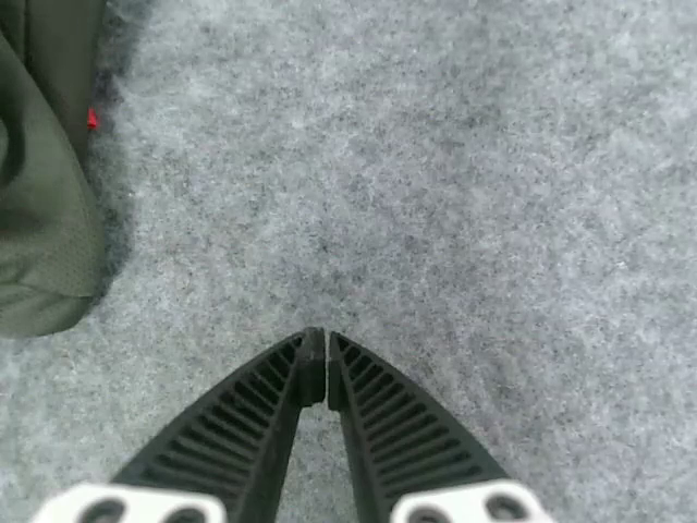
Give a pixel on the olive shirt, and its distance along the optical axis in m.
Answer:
[45, 184], 0.130 m

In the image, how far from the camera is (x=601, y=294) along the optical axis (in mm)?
139

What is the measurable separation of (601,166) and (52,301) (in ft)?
0.518

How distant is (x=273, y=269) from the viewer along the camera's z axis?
14.0 cm

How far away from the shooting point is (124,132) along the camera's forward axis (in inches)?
5.69

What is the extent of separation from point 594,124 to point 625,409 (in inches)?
3.21

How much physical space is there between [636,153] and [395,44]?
3.06 inches

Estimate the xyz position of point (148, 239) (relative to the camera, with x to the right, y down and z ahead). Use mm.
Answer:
(-60, -7, 141)

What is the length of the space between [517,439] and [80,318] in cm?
12.6

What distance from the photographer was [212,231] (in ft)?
0.464

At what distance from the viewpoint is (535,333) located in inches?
5.44

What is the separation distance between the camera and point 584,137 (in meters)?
0.144

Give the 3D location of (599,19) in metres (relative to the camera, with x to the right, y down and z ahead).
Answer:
(0.073, -0.073, 0.148)

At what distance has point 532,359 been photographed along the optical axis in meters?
0.138

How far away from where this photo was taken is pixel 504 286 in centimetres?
14.0
